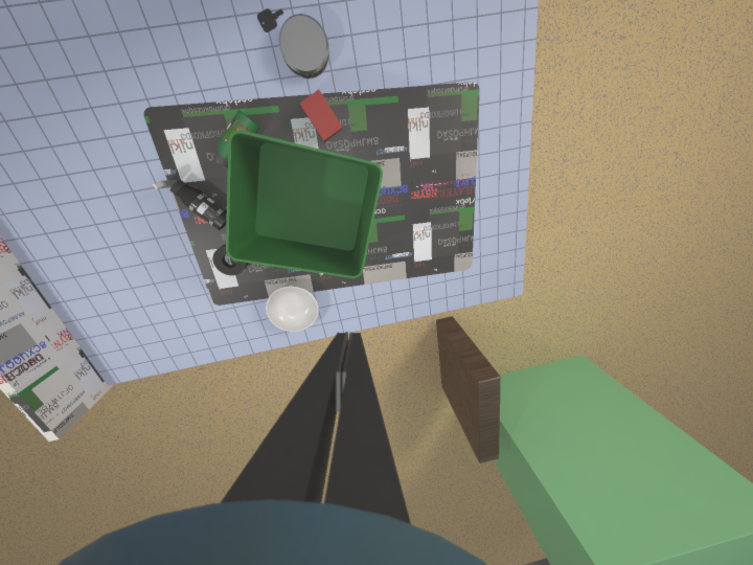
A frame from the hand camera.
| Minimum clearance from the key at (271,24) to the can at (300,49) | 1.6 cm |
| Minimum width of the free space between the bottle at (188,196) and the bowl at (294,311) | 17.2 cm |
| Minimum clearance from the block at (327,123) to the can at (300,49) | 2.7 cm |
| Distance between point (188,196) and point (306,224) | 22.8 cm |
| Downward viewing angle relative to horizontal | 66 deg |
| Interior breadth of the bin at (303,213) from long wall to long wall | 19.1 cm |
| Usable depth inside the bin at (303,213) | 17.2 cm |
